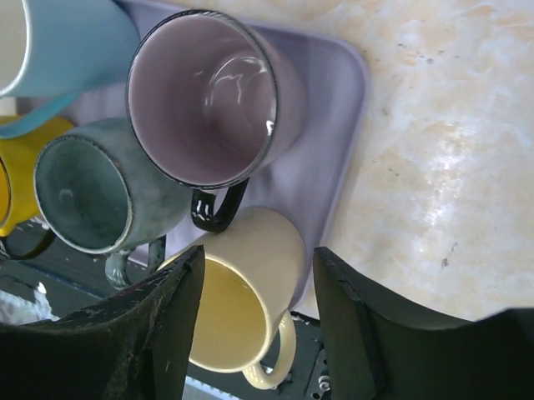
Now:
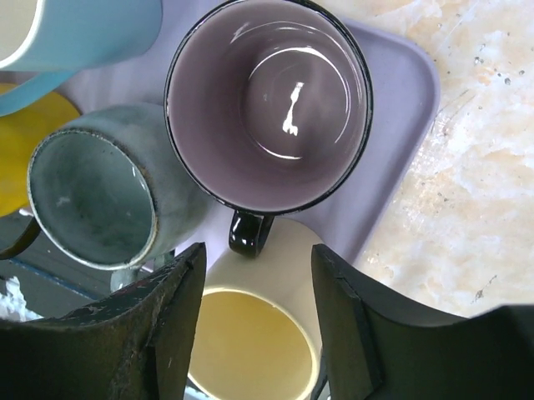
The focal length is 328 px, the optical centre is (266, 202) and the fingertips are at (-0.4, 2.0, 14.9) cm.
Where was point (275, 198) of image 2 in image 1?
[224, 175]
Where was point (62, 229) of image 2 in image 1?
[64, 224]
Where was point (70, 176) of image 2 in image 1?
[67, 178]
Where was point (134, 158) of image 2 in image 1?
[109, 154]
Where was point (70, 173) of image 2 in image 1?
[67, 175]
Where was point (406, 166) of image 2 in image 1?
[351, 148]
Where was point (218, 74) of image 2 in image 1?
[173, 80]
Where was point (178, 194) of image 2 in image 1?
[150, 183]
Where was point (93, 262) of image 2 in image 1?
[87, 248]
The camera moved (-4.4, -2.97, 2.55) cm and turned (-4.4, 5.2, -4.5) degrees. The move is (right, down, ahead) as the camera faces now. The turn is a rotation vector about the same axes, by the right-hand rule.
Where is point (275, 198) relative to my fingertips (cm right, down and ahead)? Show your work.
In image 1: (224, 175)
Lens distortion: small
With the camera's turn undone = (224, 175) rotated by (4.4, -5.2, 4.5) degrees = (196, 144)
Disparity in x = 196 - 275 = -79 px
Pixels from centre = 196 - 266 = -70 px
Depth = (focal length * move right - pixels from centre * move ahead) / disparity = (328 * (-4.4) - (-70) * 2.55) / (-79) = (-1443.2 - (-178.5)) / (-79) = -1264.7 / (-79) = 16.0 cm
Right of the camera = (x - centre x) * depth / focal length = (275 - 266) * 16.0 / 328 = 0.4 cm
Down from the camera = (y - centre y) * depth / focal length = (198 - 202) * 16.0 / 328 = -0.2 cm
From the fingertips = (right, down, depth) - fingertips = (0.4, -0.2, 16.0) - (-0.4, 2.0, 14.9) = (0.8, -2.2, 1.1) cm
Between the fingers? no
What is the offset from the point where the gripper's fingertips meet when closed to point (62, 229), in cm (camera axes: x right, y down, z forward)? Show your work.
In image 1: (64, 224)
Lens distortion: small
With the camera's turn undone = (64, 224) rotated by (4.4, -5.2, 4.5) degrees = (20, 181)
Disparity in y = 181 - 229 = -48 px
Pixels from centre = 181 - 202 = -21 px
Depth = (focal length * move down - pixels from centre * move ahead) / disparity = (328 * (-2.97) - (-21) * 2.55) / (-48) = (-974.16 - (-53.55)) / (-48) = -920.61 / (-48) = 19.2 cm
Right of the camera: about -12.1 cm
Down from the camera: about 1.6 cm
From the fingertips = (right, down, depth) - fingertips = (-12.1, 1.6, 19.2) - (-0.4, 2.0, 14.9) = (-11.7, -0.4, 4.3) cm
Between the fingers? no
